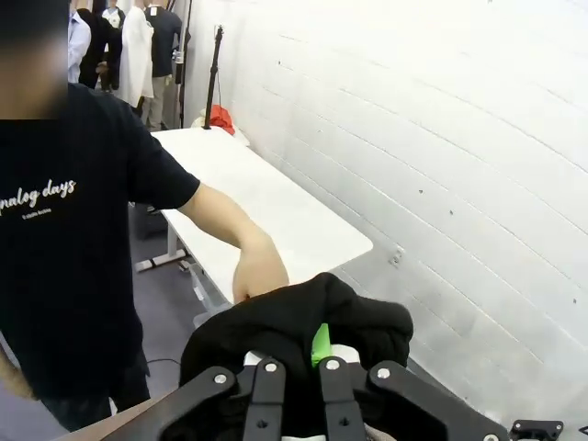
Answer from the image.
From where the picture was taken, the spot at pixel (415, 172) is about 1.5 m away.
The spot at pixel (168, 247) lies at roughly 2.0 m from the camera.
Out of the spot at pixel (196, 132) and the spot at pixel (164, 269), closest to the camera is the spot at pixel (196, 132).
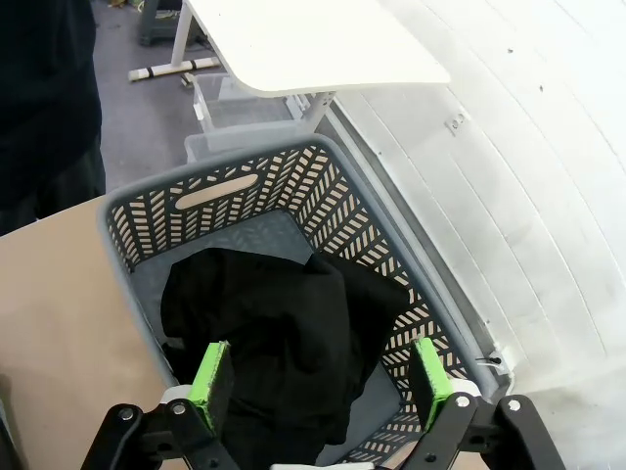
From where the picture was taken, the spot at pixel (306, 250) is about 0.4 m away.
The spot at pixel (299, 386) lies at roughly 0.2 m from the camera.
Out of the spot at pixel (464, 91) and the spot at pixel (225, 81), closest to the camera is the spot at pixel (464, 91).
